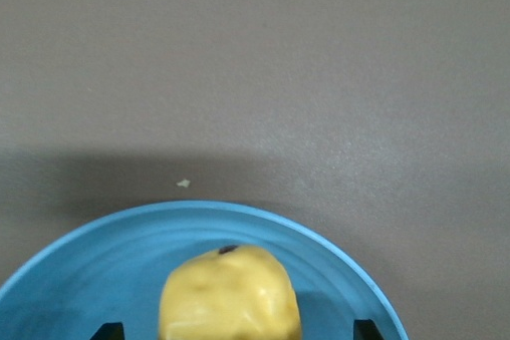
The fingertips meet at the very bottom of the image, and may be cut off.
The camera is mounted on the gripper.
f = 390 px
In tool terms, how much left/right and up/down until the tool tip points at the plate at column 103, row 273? 6.0 cm to the left; 2.2 cm up
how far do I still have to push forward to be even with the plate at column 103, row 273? 0.9 cm
